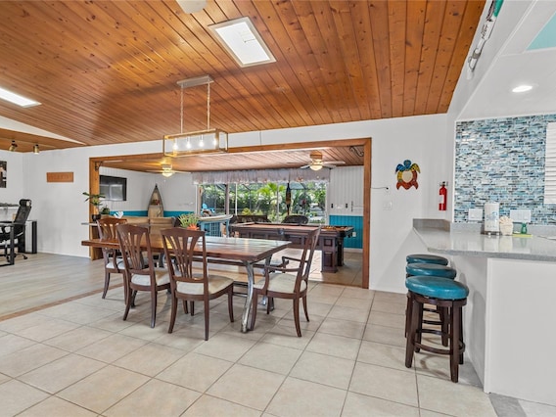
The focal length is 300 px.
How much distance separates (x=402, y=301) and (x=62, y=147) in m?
7.35

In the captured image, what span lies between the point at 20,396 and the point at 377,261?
13.1 ft

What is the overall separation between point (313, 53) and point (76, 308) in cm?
363

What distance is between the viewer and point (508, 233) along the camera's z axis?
292cm

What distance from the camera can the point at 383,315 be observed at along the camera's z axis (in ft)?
10.9

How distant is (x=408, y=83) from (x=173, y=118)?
129 inches

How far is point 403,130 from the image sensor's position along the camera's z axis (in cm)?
426

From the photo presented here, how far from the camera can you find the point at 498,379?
1.96 m

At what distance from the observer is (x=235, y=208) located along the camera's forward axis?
10.2 m

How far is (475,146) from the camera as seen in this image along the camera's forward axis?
3316 mm

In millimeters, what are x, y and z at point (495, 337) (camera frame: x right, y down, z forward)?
(1362, 807, 1956)

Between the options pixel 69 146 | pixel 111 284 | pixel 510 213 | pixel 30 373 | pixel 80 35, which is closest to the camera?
pixel 30 373

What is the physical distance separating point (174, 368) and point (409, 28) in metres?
3.11

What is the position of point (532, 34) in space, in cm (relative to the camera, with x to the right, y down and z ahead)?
(137, -94, 169)

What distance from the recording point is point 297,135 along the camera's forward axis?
15.9ft

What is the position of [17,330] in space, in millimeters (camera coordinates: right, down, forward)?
(-2403, 1121, 2677)

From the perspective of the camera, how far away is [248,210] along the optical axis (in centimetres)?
946

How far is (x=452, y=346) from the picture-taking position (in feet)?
6.88

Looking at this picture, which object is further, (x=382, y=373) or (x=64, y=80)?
(x=64, y=80)

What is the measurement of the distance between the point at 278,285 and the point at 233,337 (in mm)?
609

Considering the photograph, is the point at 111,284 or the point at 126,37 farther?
the point at 111,284

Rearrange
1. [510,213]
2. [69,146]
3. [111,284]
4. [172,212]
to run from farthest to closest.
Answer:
[172,212] > [69,146] > [111,284] > [510,213]
